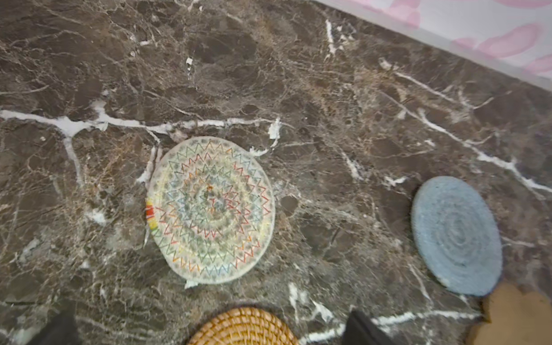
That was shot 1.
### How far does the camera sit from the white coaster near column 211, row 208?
about 23.2 cm

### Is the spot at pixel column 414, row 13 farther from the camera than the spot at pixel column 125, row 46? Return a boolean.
true

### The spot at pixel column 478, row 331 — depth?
about 32.7 cm

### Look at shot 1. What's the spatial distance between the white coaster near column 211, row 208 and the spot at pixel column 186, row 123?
about 7.1 cm

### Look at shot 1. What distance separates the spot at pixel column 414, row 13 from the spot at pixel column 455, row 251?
about 26.6 cm

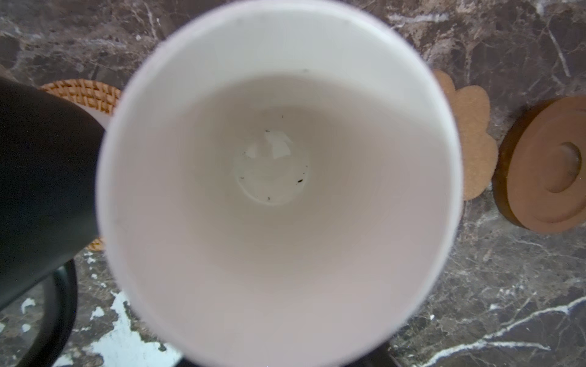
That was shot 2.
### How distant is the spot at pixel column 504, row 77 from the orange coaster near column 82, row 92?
about 30.7 cm

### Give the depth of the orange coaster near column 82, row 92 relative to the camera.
about 13.0 cm

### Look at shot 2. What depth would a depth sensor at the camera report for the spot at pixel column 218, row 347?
about 5.1 cm

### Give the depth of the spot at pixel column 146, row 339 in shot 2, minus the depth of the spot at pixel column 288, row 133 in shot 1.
-12.1 cm

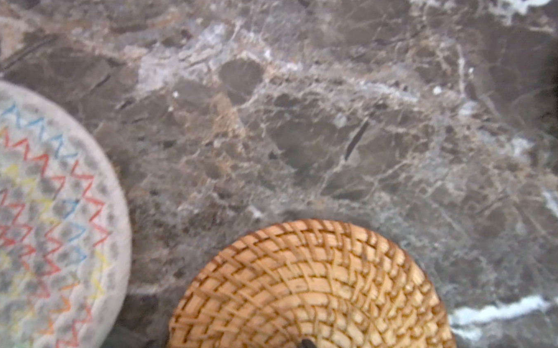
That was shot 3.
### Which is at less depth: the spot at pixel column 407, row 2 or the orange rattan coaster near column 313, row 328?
the orange rattan coaster near column 313, row 328

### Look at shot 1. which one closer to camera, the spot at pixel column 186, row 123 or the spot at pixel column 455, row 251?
the spot at pixel column 186, row 123

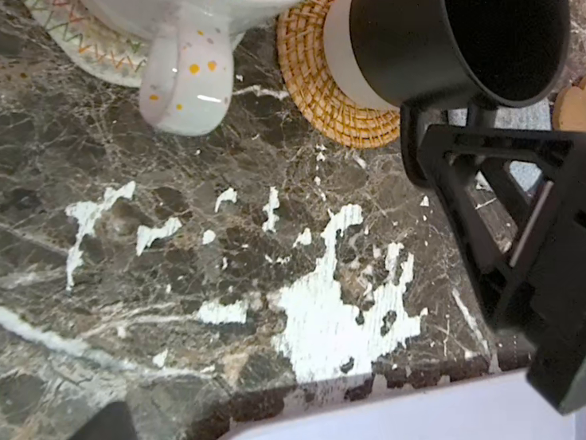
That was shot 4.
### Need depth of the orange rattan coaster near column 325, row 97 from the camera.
about 28.6 cm

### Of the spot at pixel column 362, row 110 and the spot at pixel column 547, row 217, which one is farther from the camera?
the spot at pixel column 362, row 110

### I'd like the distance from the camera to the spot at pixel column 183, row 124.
about 17.2 cm

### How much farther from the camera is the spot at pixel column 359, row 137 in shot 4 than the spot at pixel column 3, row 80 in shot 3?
21.3 cm

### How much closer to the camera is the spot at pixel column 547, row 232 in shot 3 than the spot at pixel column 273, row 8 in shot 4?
3.9 cm

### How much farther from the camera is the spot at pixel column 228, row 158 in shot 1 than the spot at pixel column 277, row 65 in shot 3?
13.7 cm

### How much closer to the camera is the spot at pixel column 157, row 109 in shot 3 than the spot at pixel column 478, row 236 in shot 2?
9.0 cm

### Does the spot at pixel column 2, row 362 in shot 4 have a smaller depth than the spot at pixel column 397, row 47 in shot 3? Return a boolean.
false

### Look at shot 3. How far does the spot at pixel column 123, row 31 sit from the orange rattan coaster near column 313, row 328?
about 12.2 cm

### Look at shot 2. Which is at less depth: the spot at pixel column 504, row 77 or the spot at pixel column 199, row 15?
the spot at pixel column 199, row 15

